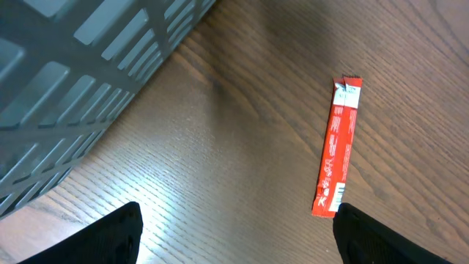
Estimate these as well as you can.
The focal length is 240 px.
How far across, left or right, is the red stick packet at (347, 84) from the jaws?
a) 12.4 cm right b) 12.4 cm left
a
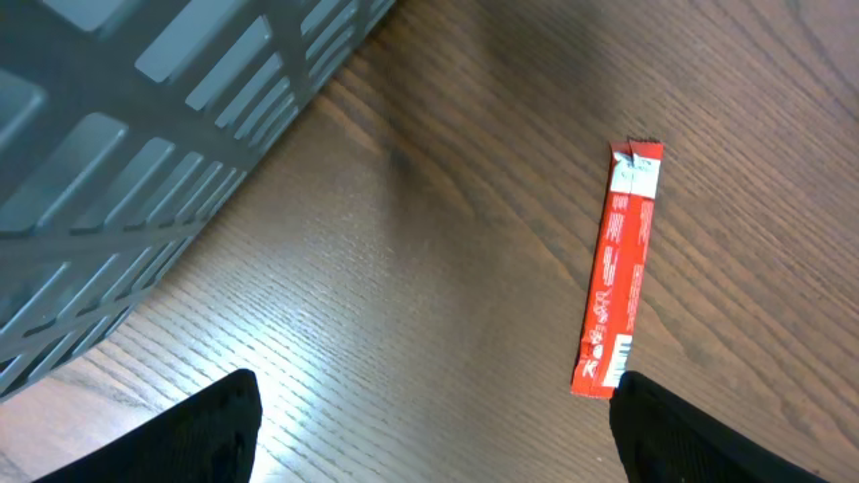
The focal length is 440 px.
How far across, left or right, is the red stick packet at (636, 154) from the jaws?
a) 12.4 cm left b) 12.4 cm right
b
